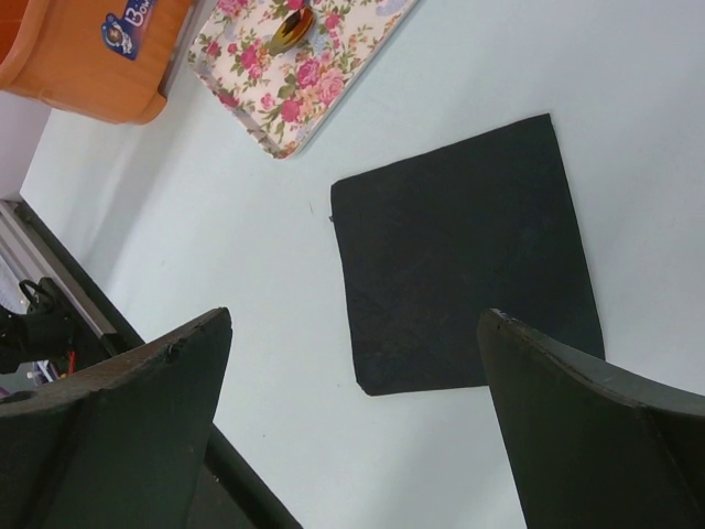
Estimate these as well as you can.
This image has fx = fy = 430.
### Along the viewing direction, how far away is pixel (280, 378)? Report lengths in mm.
431 millimeters.

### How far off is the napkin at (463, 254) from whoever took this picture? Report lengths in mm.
352 millimeters.

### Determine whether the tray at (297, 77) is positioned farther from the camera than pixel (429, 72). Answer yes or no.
Yes.

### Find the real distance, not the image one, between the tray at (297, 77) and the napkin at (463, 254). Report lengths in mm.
251 millimeters.

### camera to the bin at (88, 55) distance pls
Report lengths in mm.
431 millimeters.

